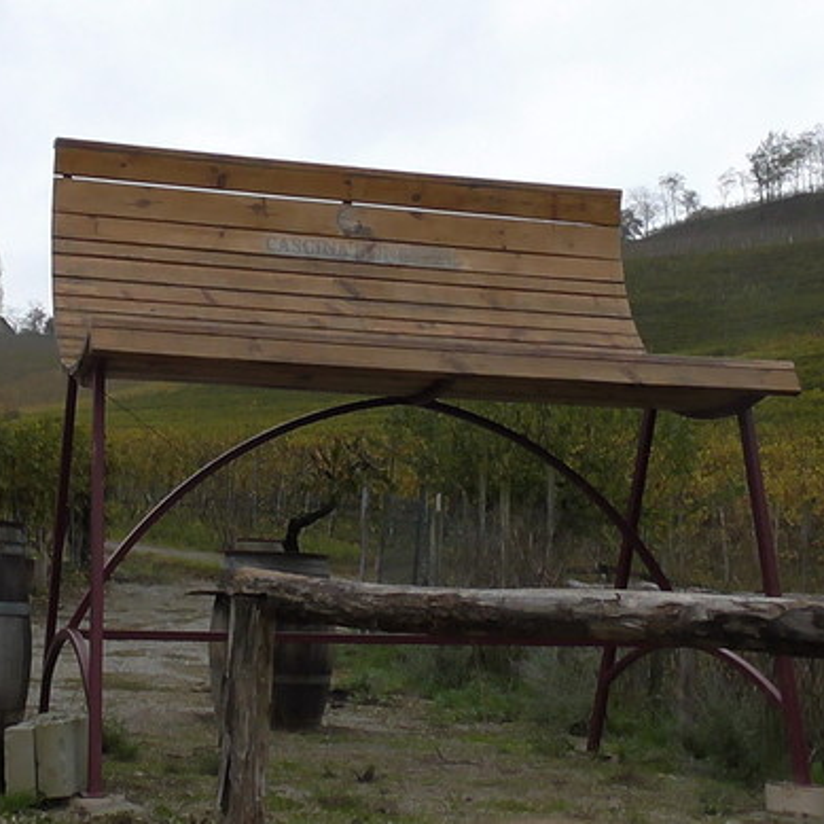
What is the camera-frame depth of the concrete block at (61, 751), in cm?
484.0
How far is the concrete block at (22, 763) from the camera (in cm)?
487.1
